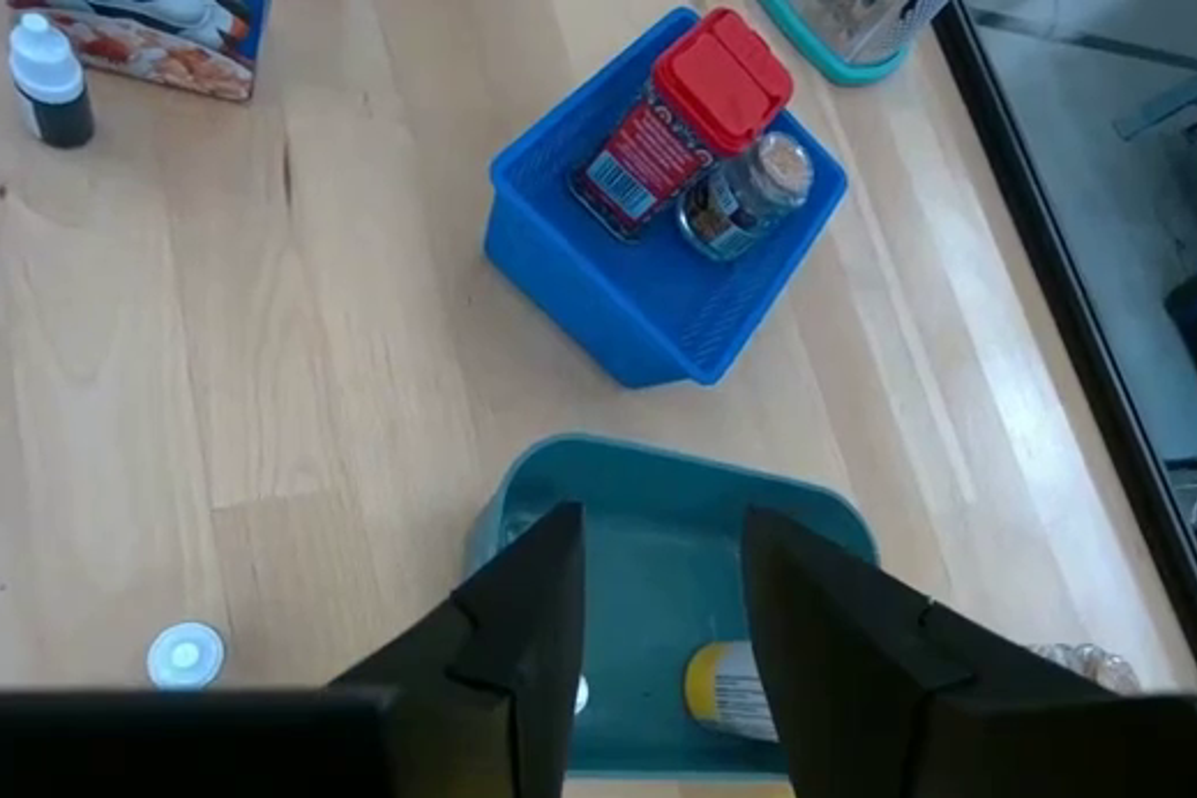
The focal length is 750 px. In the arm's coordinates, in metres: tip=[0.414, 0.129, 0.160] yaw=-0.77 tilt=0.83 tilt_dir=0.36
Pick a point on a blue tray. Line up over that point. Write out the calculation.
Blue tray: at (628, 326)
Where the gripper would land: (413, 633)
Offset right in the image: about 0.059 m
Offset up in the image: about 0.109 m
Image right, in the arm's axes = (cos(yaw), sin(yaw)) = (cos(-0.77), sin(-0.77)) = (0.718, -0.696)
Image up, in the arm's axes = (-sin(yaw), cos(yaw)) = (0.696, 0.718)
Move = offset right * image right + offset up * image up = 0.059 * (0.718, -0.696) + 0.109 * (0.696, 0.718) = (0.118, 0.037) m
New position = tip + move = (0.414, 0.129) + (0.118, 0.037) = (0.532, 0.166) m
Distance to move = sqrt(0.118^2 + 0.037^2) = 0.124 m
Lined up before moving (within 0.02 m)? 0.124 >= 0.02, so no
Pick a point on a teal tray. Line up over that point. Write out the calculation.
Teal tray: at (663, 554)
Where the gripper would land: (413, 633)
Offset right in the image: about 0.100 m
Offset up in the image: about 0.036 m
Image right, in the arm's axes = (cos(yaw), sin(yaw)) = (cos(-0.77), sin(-0.77)) = (0.718, -0.696)
Image up, in the arm's axes = (-sin(yaw), cos(yaw)) = (0.696, 0.718)
Move = offset right * image right + offset up * image up = 0.100 * (0.718, -0.696) + 0.036 * (0.696, 0.718) = (0.097, -0.044) m
New position = tip + move = (0.414, 0.129) + (0.097, -0.044) = (0.511, 0.085) m
Distance to move = sqrt(0.097^2 + (-0.044)^2) = 0.107 m
Lined up before moving (within 0.02 m)? 0.107 >= 0.02, so no
